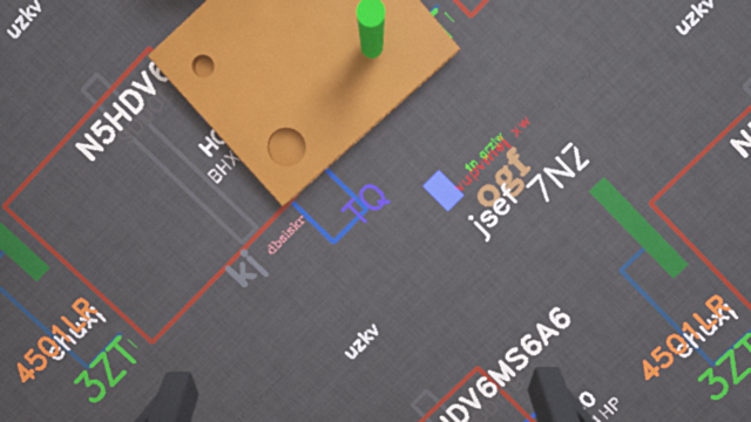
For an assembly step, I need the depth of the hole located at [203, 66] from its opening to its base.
around 5mm
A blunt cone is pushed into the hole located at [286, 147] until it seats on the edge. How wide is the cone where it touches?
around 16mm
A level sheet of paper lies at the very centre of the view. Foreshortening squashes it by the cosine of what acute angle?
around 5°
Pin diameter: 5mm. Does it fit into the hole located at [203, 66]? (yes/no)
yes
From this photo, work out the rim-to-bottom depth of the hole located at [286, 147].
around 4mm
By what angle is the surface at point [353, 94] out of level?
around 0°
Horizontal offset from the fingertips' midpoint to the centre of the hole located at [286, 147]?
around 69mm
